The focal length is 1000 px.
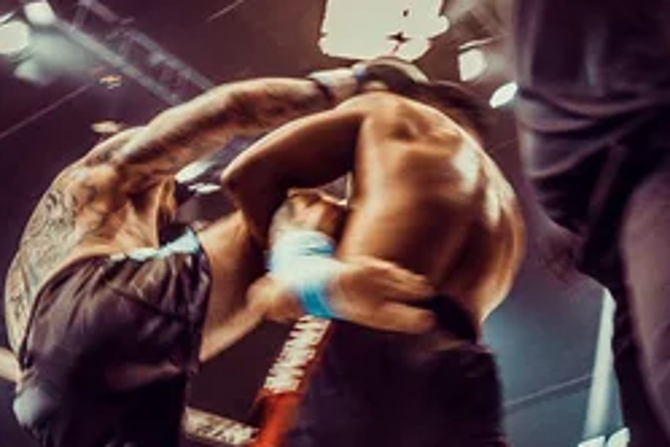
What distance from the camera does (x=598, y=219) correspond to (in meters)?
1.24

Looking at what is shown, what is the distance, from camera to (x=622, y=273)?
1.28 meters

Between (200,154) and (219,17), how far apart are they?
3897 mm

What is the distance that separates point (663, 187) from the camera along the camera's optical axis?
3.80 ft

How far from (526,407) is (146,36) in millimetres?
4740

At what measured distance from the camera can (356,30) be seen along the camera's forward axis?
5741 millimetres

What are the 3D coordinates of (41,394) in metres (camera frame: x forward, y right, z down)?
(1.70, -0.51, 0.30)

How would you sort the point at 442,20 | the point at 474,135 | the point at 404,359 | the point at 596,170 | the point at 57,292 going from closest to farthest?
the point at 596,170
the point at 404,359
the point at 57,292
the point at 474,135
the point at 442,20

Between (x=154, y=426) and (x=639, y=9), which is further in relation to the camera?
(x=154, y=426)

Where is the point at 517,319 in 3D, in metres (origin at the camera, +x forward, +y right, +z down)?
(8.84, 1.59, 0.85)

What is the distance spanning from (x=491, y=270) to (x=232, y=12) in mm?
4310

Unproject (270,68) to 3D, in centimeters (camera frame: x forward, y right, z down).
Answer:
(632, -41, -95)

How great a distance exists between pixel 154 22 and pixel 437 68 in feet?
6.13

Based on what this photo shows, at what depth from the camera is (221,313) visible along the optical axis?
205 cm

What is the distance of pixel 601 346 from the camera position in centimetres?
851

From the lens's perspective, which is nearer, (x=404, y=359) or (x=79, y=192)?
(x=404, y=359)

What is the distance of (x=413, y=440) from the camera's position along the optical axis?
1.52m

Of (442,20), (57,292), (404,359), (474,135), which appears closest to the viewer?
(404,359)

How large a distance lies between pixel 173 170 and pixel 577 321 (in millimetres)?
7023

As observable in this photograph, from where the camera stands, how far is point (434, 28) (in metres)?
5.76

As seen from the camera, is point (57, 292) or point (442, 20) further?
point (442, 20)

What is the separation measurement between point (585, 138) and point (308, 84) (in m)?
1.00

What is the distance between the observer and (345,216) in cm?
178
